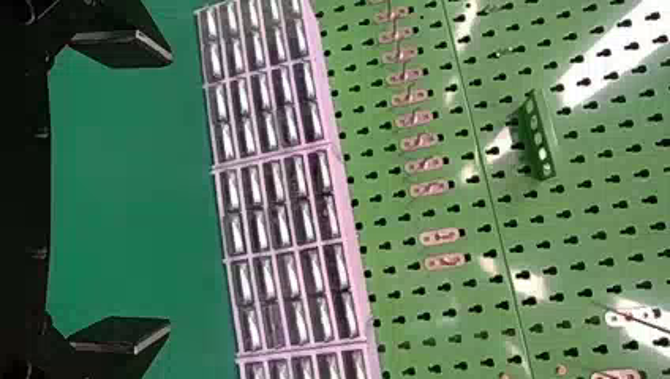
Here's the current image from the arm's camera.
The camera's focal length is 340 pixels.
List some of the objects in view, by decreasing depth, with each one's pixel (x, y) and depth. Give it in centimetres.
1. green perforated board: [478, 266]; 66.8 cm
2. green terminal block: [534, 122]; 64.0 cm

